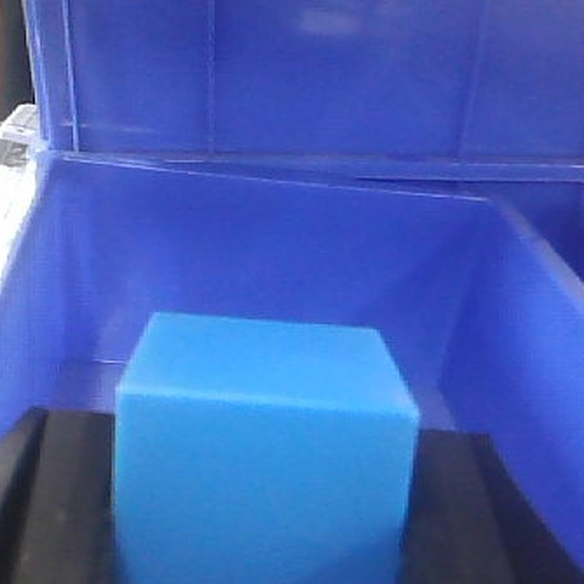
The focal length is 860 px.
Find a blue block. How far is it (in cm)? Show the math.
Position in the image: (267, 433)
Edge pixels: (115, 479), (405, 503)
Apparent span = √((405 − 115)² + (503 − 479)²) = 291 px
True span ≈ 3.4 cm
Distance = focal length × true span / apparent span = 860 × 3.4 / 291 = 10.0 cm
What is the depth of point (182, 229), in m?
0.612
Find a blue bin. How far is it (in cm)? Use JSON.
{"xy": [359, 39], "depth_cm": 59.0}
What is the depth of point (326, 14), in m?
0.580
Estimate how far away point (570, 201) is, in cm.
64.9
